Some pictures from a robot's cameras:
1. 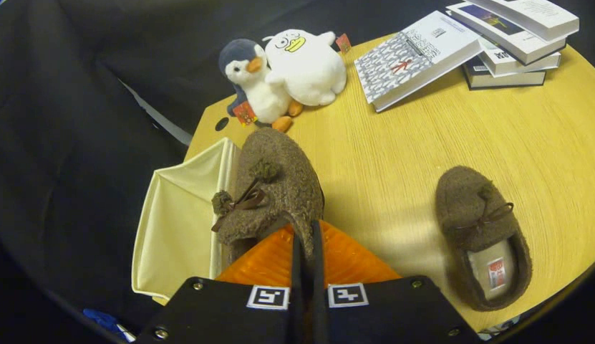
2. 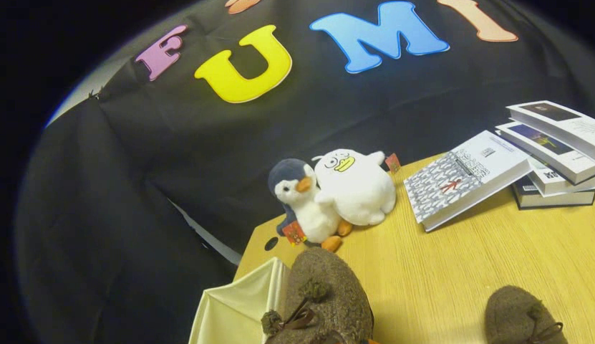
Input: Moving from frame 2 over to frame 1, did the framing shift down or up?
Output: down
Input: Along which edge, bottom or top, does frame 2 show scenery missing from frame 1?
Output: top
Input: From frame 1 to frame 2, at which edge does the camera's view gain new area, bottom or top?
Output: top
